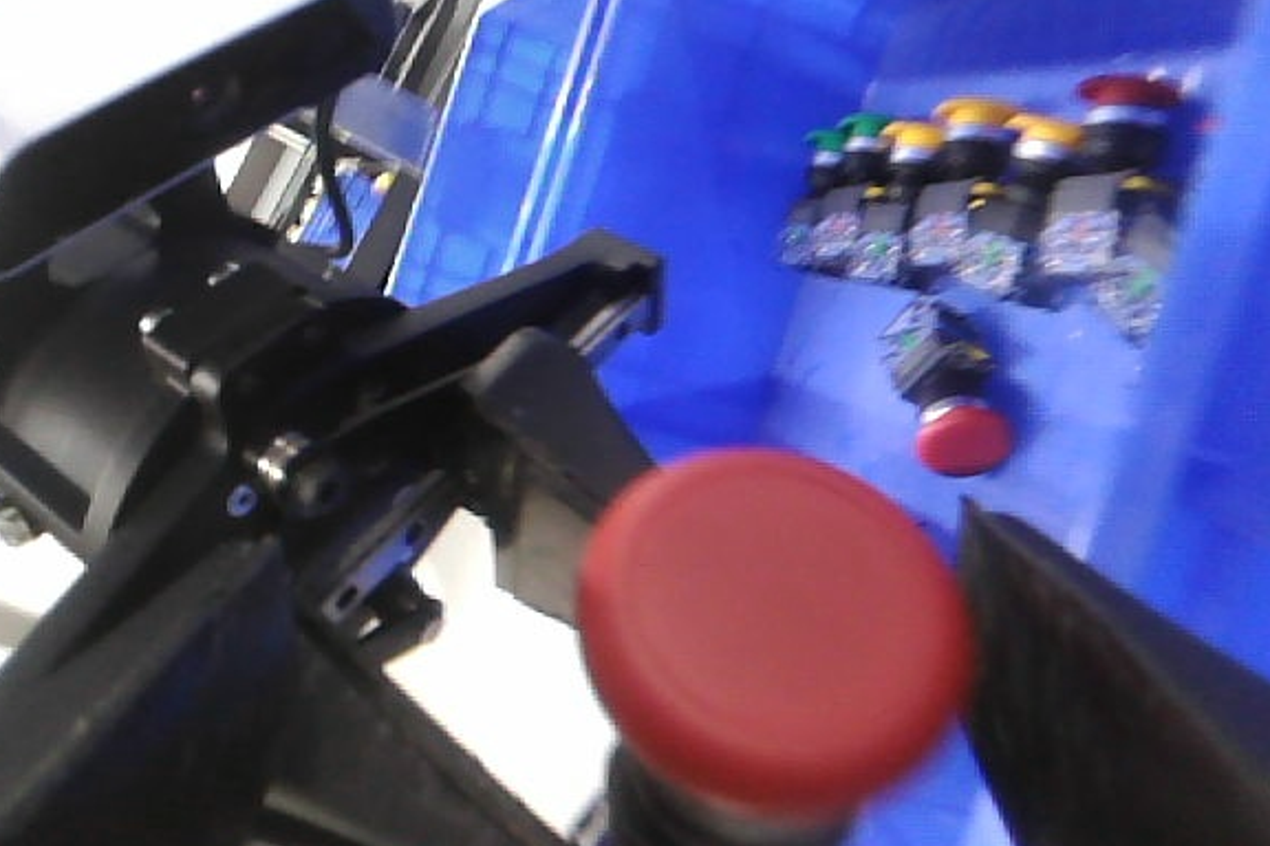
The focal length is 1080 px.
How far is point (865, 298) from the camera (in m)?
0.555
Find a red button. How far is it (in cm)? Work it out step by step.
Position in the image: (777, 633)
Edges: (655, 470), (881, 786)
Size in the image = sqrt((881 - 655)^2 + (786 - 470)^2) = 388 px
Actual size ≈ 3.7 cm
Distance = focal length * actual size / size in the image = 1080 * 3.7 / 388 = 10.3 cm
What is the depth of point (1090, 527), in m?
0.197
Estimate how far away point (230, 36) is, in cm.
14.3
